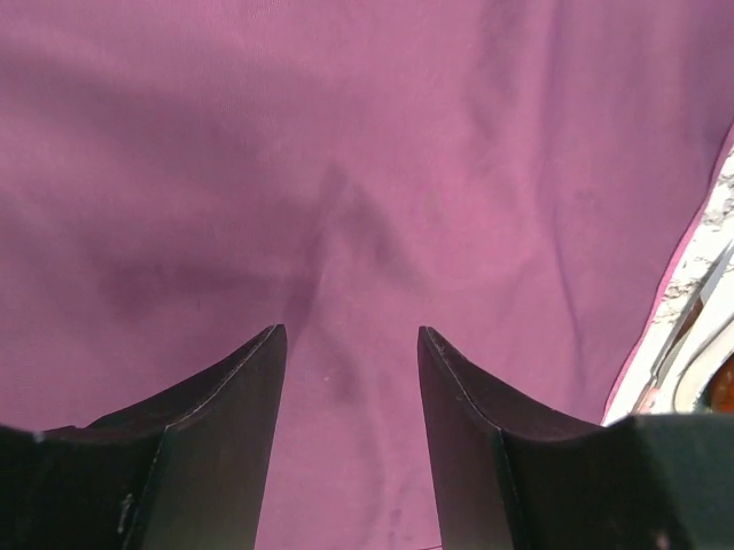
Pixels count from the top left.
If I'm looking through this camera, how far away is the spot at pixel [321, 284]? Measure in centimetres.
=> 19
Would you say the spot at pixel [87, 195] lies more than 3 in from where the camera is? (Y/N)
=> Y.
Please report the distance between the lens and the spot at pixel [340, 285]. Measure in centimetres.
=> 19
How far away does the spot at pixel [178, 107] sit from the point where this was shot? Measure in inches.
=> 6
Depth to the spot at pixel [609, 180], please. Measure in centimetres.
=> 24
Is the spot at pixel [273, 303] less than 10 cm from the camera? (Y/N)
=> N.
